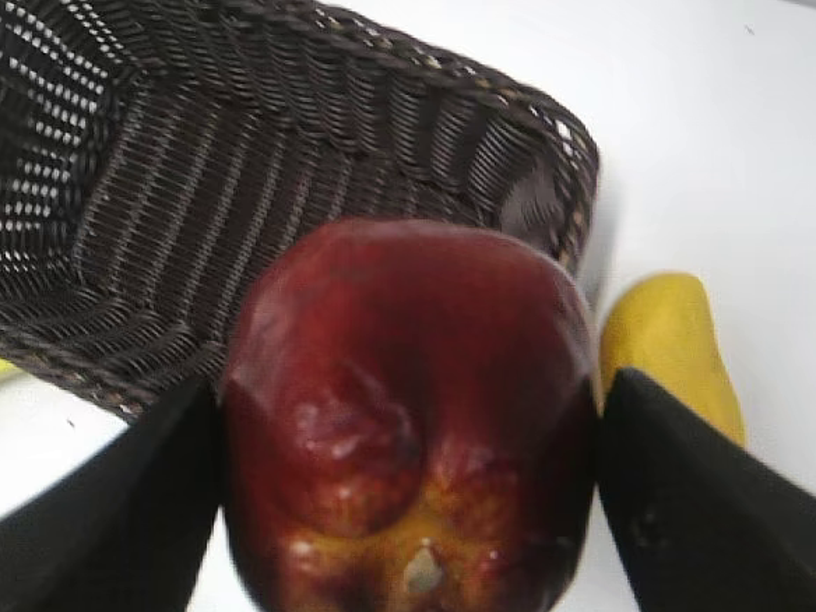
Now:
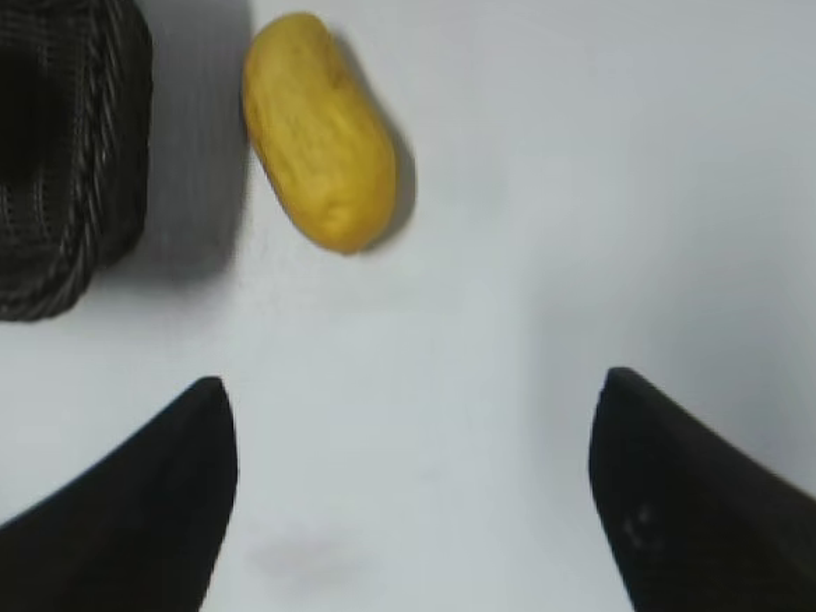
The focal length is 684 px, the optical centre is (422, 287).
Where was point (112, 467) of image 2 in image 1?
on the gripper
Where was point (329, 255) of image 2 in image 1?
hidden
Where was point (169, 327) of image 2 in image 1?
hidden
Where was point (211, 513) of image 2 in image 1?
on the gripper
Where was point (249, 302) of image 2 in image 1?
hidden
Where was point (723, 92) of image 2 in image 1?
out of view
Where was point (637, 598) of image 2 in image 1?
on the gripper
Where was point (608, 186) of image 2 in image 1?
out of view
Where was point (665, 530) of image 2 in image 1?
on the gripper
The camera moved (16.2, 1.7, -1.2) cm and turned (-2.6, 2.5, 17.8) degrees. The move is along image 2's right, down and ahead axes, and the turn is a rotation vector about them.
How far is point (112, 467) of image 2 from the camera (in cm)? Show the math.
Same point in image 1: it moves with the camera, so can't triangulate
Estimated depth ≈ 8.7 cm
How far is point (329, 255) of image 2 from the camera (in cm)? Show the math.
Same point in image 1: hidden, so can't triangulate
Estimated depth ≈ 41.2 cm
